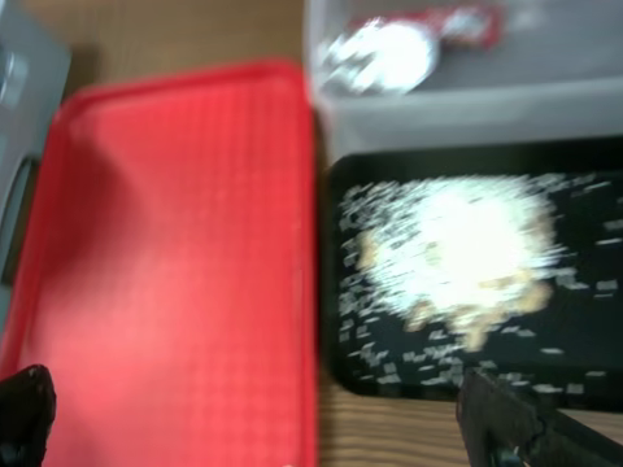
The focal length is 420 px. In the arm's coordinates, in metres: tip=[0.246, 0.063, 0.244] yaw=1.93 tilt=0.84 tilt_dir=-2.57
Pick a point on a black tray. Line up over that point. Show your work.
Black tray: pixel (613, 332)
Going straight down, the gripper lands at: (331, 399)
Gap right in the image: about 0.197 m
Gap up in the image: about 0.043 m
Image right, in the arm's axes = (cos(yaw), sin(yaw)) = (cos(1.93), sin(1.93)) = (-0.352, 0.936)
Image up, in the arm's axes = (-sin(yaw), cos(yaw)) = (-0.936, -0.352)
Move = gap right * image right + gap up * image up = 0.197 * (-0.352, 0.936) + 0.043 * (-0.936, -0.352) = (-0.110, 0.169) m
Target = tip + move = (0.246, 0.063) + (-0.110, 0.169) = (0.136, 0.232) m
Length of the move = sqrt((-0.110)^2 + 0.169^2) = 0.202 m
Lined up already (within 0.02 m)? 0.202 >= 0.02, so no
